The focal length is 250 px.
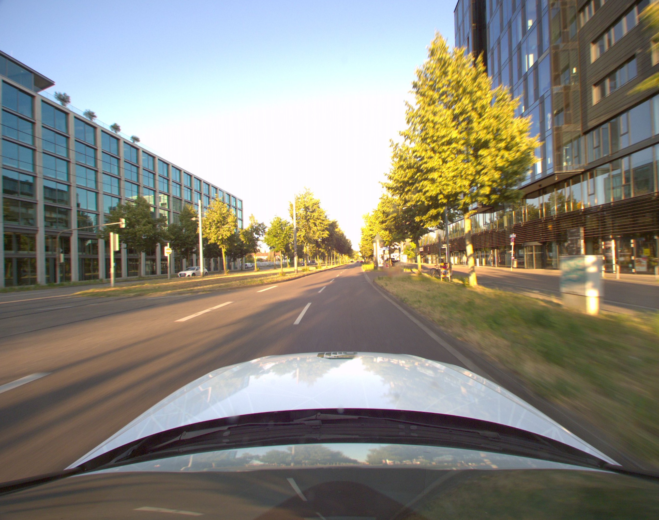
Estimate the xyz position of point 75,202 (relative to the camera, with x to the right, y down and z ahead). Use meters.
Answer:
(-38.04, -8.16, 36.26)

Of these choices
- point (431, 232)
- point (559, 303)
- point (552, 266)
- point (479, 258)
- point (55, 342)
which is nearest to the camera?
point (55, 342)

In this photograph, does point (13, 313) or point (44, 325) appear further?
point (13, 313)

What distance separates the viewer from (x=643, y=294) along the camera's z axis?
9.40 m

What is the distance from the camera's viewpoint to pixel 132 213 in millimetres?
32476

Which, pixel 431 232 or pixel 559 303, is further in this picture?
pixel 431 232

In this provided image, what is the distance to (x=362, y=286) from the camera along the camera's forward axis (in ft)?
47.5

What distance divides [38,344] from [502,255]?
38.2 metres

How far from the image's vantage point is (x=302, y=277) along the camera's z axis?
75.5 feet

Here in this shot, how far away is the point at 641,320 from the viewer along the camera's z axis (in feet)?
16.1

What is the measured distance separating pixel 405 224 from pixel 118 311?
1828 cm

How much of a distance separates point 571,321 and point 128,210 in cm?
4434

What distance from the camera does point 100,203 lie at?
39.8 metres

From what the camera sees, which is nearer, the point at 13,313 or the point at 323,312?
the point at 323,312

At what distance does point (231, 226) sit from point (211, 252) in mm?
26062

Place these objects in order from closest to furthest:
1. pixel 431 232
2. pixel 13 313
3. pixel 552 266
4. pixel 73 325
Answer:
1. pixel 73 325
2. pixel 13 313
3. pixel 431 232
4. pixel 552 266

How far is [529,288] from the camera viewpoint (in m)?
12.1

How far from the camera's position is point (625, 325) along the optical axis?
4652 mm

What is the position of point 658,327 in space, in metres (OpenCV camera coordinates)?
(5.56, 1.16, 4.22)

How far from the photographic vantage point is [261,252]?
147 feet

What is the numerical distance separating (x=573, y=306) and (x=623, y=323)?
5.19 ft

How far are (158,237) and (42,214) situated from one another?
533 inches

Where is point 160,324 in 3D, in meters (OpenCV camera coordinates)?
(-4.29, 1.61, 6.08)
